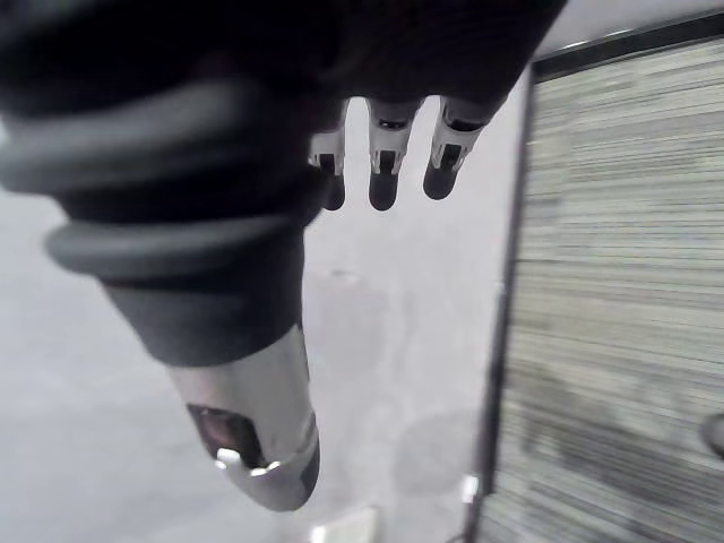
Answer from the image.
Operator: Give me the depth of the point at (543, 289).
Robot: 0.648 meters
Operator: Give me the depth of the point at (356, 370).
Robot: 0.417 meters
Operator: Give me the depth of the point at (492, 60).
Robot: 0.058 meters
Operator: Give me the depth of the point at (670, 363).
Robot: 0.509 meters
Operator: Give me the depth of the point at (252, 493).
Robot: 0.085 meters
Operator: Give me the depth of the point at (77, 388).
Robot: 0.200 meters
